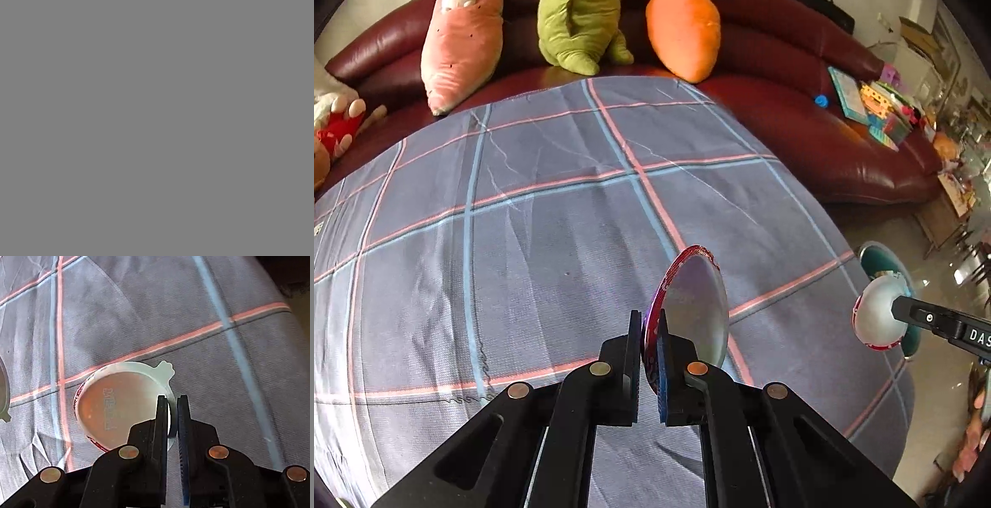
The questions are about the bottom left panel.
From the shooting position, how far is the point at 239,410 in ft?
0.56

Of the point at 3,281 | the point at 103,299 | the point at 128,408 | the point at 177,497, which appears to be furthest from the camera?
the point at 3,281

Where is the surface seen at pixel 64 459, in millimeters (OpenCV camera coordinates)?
(-82, 73, 212)

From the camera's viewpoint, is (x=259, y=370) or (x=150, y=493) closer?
(x=150, y=493)

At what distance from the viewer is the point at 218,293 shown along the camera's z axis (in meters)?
0.20

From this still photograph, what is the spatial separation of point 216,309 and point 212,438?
0.438 feet

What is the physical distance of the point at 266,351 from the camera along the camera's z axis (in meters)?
0.17

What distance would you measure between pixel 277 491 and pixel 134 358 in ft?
0.53

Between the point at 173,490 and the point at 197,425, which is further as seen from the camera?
the point at 173,490

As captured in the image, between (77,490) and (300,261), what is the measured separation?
58.1cm

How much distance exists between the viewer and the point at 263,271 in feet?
0.64

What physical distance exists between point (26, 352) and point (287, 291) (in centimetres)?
69.1

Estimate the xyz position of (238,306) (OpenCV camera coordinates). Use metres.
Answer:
(0.067, -0.060, 0.188)

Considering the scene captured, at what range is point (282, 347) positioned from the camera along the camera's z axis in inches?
6.61

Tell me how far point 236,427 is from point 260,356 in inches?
2.16

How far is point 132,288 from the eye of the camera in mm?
231

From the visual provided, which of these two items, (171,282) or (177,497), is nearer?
(177,497)

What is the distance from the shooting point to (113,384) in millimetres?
142

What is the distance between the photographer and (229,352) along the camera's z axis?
182 millimetres

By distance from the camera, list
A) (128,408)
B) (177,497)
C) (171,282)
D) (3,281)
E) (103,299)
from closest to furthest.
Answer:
(128,408), (177,497), (171,282), (103,299), (3,281)

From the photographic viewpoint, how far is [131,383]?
5.49 inches

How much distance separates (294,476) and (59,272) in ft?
1.06

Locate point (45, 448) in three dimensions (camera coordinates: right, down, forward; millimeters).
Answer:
(-107, 67, 224)
